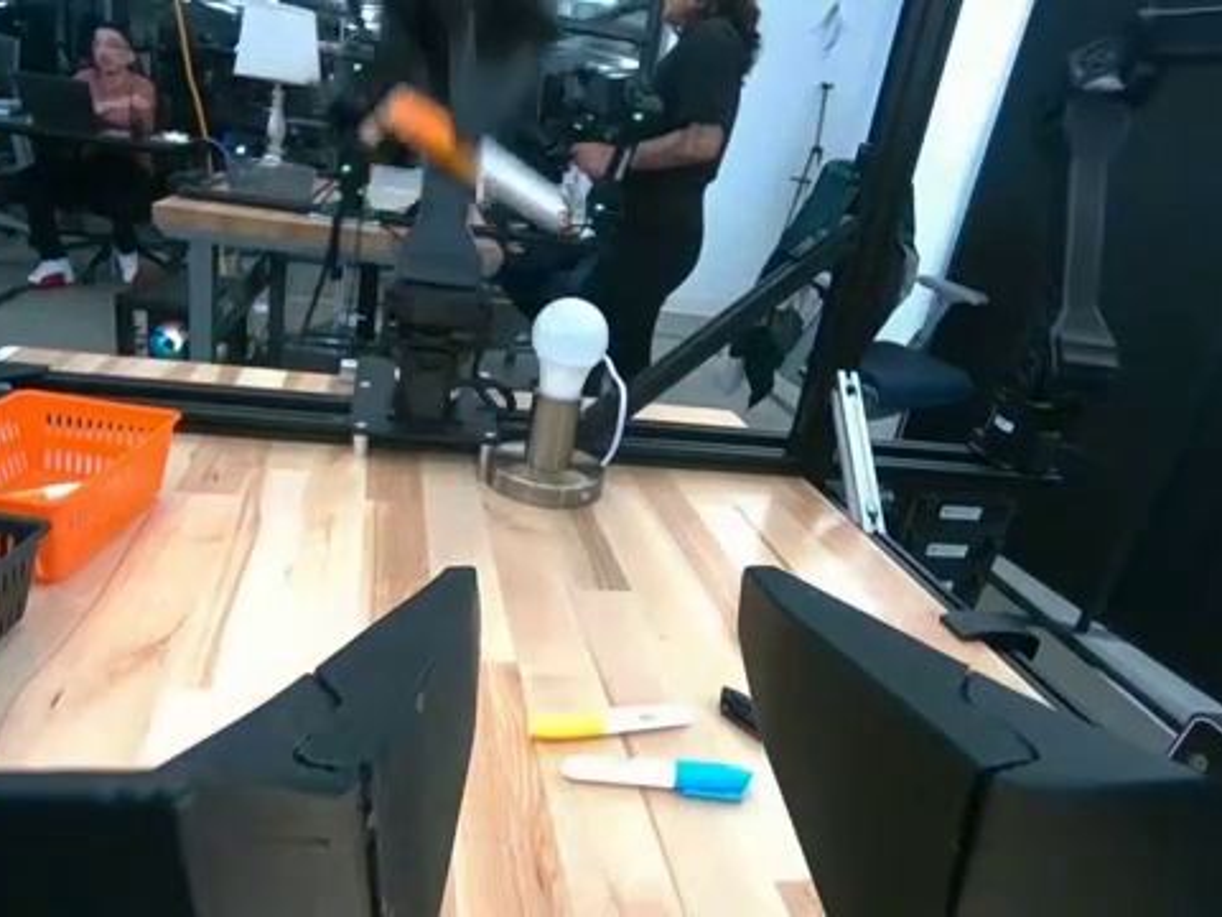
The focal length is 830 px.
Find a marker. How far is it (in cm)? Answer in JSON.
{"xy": [709, 780], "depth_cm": 37.4}
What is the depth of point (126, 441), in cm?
55.6
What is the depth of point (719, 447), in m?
0.776
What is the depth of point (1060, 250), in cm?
73.3
